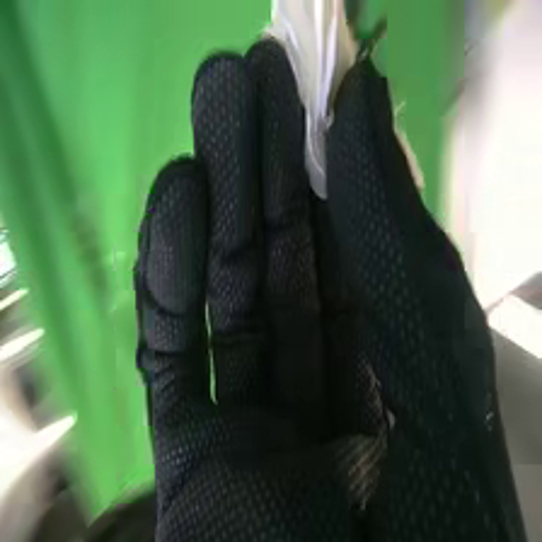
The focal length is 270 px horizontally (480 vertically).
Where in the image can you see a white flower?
(318, 85)

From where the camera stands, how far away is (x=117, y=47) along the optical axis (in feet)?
3.368

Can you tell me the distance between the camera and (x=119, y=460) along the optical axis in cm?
123.3

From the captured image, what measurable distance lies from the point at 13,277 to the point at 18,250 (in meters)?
0.060

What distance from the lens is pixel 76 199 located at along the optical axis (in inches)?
41.06

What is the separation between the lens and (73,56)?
3.245ft

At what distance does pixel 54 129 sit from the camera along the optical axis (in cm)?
99.8

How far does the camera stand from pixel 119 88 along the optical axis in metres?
1.044

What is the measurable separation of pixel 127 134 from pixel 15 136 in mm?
356

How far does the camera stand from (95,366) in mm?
1140

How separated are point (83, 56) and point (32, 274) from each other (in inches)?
19.65

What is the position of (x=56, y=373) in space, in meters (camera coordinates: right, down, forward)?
(-0.876, 0.238, 1.094)

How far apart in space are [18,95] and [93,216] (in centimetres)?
31.6

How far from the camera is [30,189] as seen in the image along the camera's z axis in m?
0.995

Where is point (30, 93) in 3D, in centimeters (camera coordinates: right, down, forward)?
(-86.6, -35.3, 96.5)
